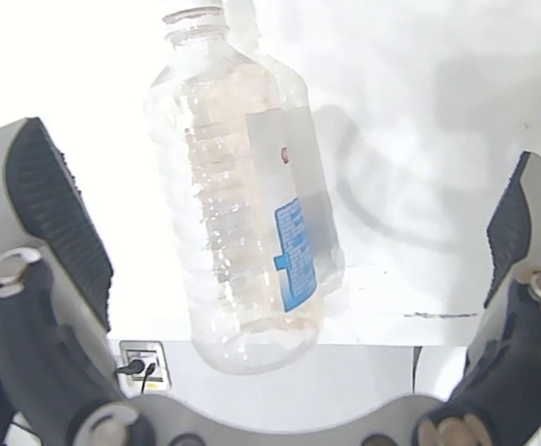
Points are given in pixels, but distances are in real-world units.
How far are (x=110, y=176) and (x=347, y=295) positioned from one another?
0.146 metres

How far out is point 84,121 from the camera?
0.258 metres

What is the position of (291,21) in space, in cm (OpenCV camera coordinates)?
(1.0, -9.5, 20.7)

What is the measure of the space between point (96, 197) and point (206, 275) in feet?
0.368

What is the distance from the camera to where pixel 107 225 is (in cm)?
27.5

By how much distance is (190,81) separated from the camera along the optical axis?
0.577ft

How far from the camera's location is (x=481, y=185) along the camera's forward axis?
207mm

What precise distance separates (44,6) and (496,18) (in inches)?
9.28

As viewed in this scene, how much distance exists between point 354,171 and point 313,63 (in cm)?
5.6

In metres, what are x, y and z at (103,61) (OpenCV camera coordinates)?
(-0.092, -0.087, 0.243)

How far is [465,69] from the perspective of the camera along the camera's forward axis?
192 mm

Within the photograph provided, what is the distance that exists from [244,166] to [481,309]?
0.135 meters

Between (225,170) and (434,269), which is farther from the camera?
(434,269)

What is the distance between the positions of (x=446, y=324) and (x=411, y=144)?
3.60 inches

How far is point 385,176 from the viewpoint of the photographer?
0.718 feet

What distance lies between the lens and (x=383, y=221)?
0.743 feet

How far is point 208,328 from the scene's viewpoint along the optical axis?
0.204m

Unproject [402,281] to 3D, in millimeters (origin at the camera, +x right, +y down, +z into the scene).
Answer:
(65, 29, 234)

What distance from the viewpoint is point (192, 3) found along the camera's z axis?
176 millimetres
